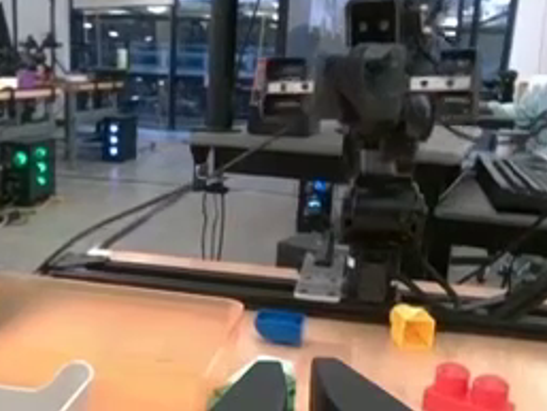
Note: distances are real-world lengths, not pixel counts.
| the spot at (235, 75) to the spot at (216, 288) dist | 0.563m. |
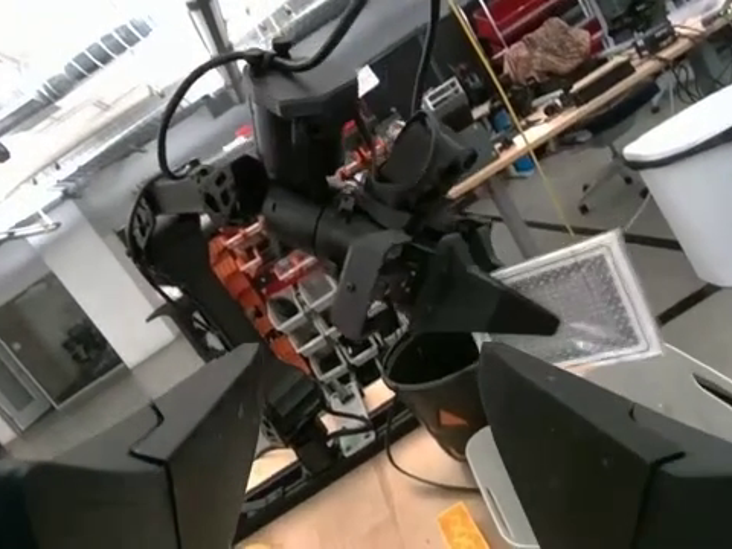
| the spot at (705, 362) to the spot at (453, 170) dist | 1.760m. |
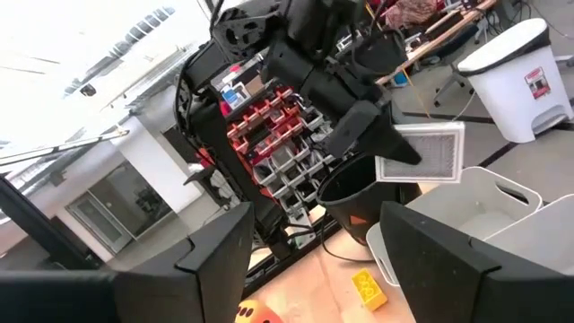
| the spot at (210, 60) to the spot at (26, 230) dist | 0.527m. |
